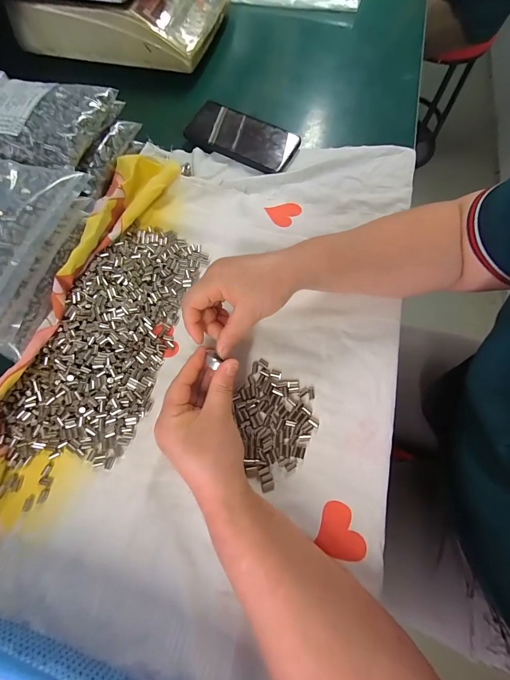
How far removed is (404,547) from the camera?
0.39 m

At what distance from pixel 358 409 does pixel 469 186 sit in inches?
71.57

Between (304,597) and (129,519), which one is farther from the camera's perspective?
(129,519)

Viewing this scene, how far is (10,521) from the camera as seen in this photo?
26.9 cm

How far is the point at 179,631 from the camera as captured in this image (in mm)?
247

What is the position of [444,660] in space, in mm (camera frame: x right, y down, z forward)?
(219, 373, 391)

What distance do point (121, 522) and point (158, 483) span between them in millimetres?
43

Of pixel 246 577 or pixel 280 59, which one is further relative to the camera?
pixel 280 59

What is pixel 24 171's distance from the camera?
0.926 ft

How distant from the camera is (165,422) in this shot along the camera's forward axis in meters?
0.24

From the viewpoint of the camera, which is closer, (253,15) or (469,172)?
(253,15)

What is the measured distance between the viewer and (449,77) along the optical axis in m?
1.14

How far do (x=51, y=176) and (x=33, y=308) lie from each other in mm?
139

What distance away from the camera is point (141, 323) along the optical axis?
1.067ft

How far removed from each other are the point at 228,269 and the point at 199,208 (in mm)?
187

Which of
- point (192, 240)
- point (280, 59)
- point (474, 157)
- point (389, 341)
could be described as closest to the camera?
point (389, 341)

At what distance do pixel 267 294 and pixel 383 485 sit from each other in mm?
202

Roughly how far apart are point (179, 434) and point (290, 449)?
0.374 feet

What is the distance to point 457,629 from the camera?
375 millimetres

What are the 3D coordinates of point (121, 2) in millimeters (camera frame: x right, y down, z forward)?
(-196, -496, 397)

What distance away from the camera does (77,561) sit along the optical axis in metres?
0.26

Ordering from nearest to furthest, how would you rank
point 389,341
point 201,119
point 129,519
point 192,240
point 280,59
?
point 129,519 < point 389,341 < point 192,240 < point 201,119 < point 280,59

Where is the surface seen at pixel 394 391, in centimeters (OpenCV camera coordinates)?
(14.1, 5.0, 32.1)
